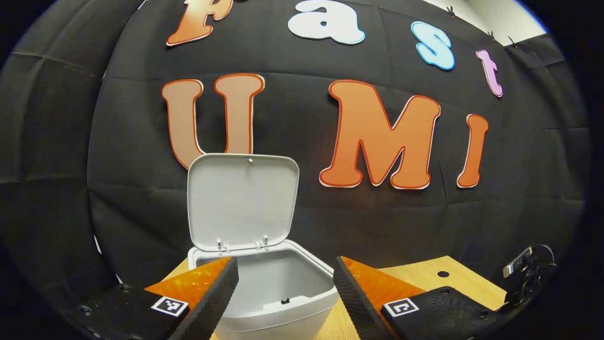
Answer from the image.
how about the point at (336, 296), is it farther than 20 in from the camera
No

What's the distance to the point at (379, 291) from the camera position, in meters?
Approximately 0.088 m

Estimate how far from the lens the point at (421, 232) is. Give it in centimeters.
Approximately 63.0 cm

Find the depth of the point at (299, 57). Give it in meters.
Approximately 0.484 m

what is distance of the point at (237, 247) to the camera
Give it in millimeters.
Approximately 369 mm

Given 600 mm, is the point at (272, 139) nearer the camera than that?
Yes

